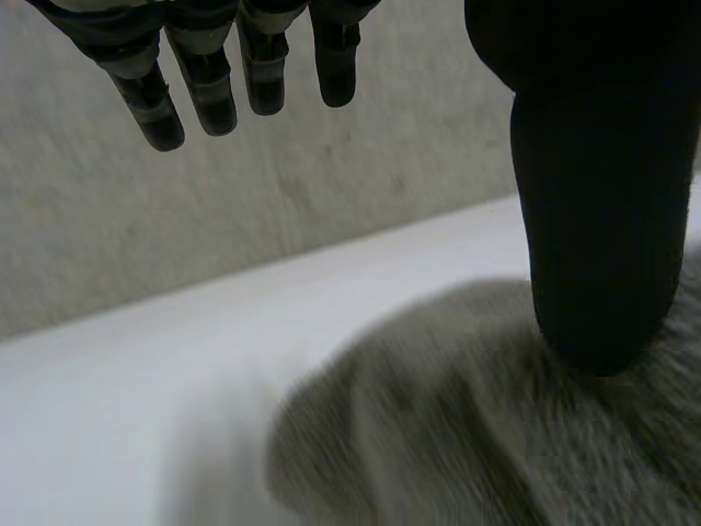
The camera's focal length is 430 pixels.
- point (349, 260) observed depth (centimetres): 61.5
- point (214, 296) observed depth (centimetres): 57.3
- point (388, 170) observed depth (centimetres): 71.9
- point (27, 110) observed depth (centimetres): 52.0
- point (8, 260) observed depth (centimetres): 54.2
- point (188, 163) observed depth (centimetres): 60.1
